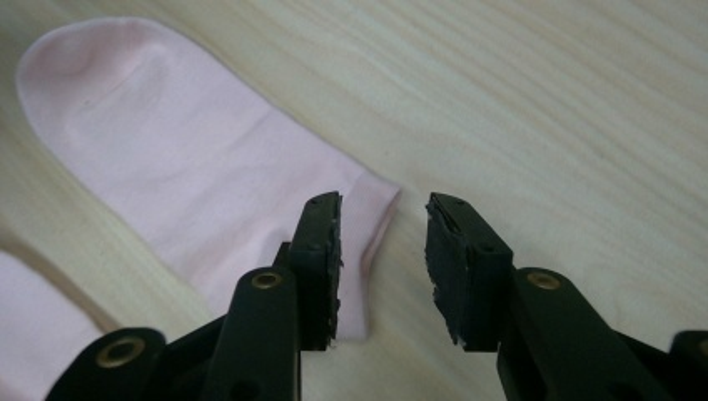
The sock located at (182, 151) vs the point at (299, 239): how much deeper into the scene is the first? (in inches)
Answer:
3.3 inches
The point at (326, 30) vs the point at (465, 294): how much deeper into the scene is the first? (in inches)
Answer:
3.7 inches
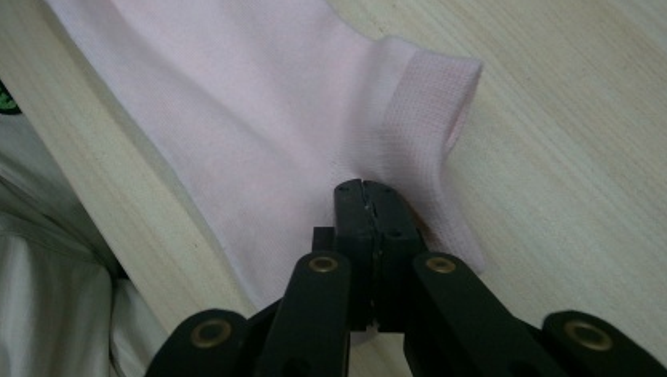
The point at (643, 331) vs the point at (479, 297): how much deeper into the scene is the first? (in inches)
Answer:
1.8 inches
